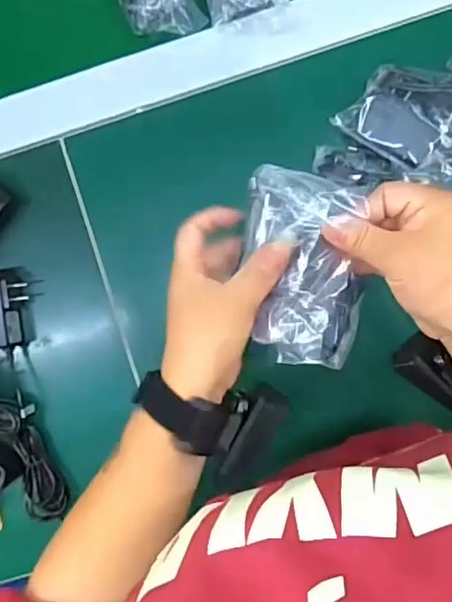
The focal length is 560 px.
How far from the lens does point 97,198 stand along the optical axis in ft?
1.87

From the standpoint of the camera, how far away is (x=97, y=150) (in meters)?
0.56

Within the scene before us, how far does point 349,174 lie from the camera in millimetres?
488

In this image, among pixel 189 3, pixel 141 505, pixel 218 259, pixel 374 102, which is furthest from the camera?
pixel 189 3

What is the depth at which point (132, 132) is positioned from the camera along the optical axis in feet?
1.83

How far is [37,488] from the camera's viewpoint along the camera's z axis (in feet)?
1.84

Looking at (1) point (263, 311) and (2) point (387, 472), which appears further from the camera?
(1) point (263, 311)

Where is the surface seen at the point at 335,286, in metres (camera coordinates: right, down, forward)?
(0.068, -0.009, 0.337)

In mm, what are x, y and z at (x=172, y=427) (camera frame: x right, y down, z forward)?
(-31, 76, 341)

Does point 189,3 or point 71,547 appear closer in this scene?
point 71,547

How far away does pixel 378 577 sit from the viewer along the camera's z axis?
0.22m

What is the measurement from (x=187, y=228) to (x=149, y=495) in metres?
0.17

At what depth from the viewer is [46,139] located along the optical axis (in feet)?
1.80

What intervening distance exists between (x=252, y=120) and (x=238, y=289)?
1.027ft

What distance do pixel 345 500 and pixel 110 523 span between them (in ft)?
0.51

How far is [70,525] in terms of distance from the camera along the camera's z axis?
357mm

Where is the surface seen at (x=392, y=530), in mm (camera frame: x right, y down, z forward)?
(74, 101, 241)

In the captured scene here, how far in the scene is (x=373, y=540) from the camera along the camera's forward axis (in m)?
0.24

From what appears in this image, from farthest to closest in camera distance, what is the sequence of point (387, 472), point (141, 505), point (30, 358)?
1. point (30, 358)
2. point (141, 505)
3. point (387, 472)

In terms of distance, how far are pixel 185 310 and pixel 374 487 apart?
0.16 m

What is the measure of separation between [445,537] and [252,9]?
0.46m

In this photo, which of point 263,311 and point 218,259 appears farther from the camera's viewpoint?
point 218,259
